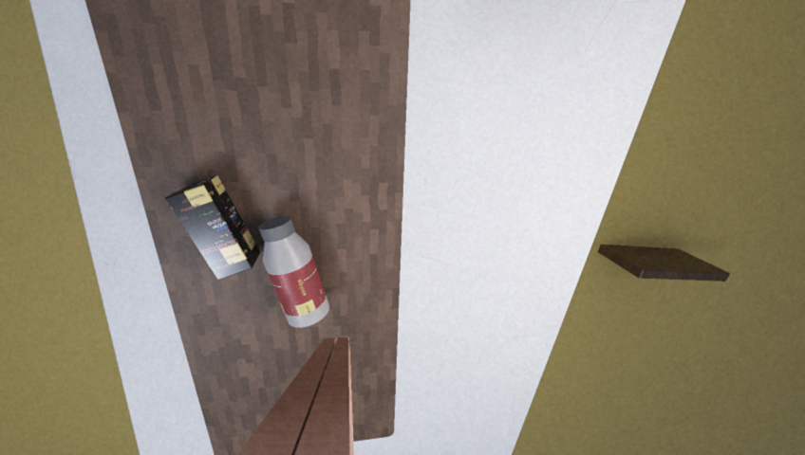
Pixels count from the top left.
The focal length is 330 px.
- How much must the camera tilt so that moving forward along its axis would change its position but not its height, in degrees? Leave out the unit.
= 65
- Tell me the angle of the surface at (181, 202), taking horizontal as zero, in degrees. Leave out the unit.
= 0
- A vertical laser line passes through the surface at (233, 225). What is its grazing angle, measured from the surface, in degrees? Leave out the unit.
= 1
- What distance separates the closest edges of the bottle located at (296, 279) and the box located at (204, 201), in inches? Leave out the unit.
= 0.3
